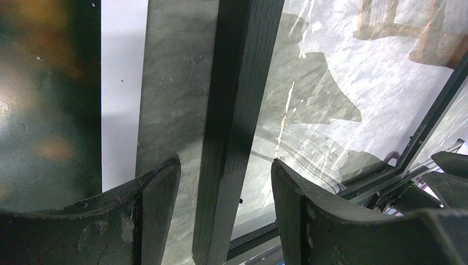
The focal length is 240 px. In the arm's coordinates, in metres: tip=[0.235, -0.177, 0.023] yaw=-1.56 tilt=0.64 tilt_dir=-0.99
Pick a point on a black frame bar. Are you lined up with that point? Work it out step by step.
Black frame bar: at (248, 25)
Spot straight below the gripper: (223, 161)
Error right in the picture: about 0.009 m
Error up in the picture: about 0.079 m
Picture right, in the arm's axes = (cos(yaw), sin(yaw)) = (cos(-1.56), sin(-1.56)) = (0.011, -1.000)
Picture up, in the arm's axes = (-sin(yaw), cos(yaw)) = (1.000, 0.011)
Move = error right * picture right + error up * picture up = 0.009 * (0.011, -1.000) + 0.079 * (1.000, 0.011) = (0.079, -0.008) m
New position = tip + move = (0.235, -0.177) + (0.079, -0.008) = (0.314, -0.185) m
Length of the move = sqrt(0.079^2 + (-0.008)^2) = 0.079 m
Lined up (within 0.02 m)? 0.079 >= 0.02, so no
